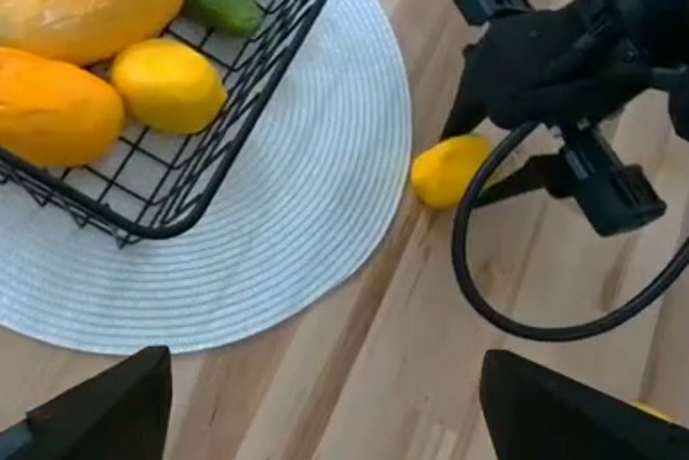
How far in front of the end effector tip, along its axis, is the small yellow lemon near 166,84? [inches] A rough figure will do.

10 in

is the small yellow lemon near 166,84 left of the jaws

yes

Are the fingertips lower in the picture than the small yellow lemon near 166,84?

yes

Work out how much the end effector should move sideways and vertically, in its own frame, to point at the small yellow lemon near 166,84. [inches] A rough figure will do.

left: 3 in, then up: 2 in

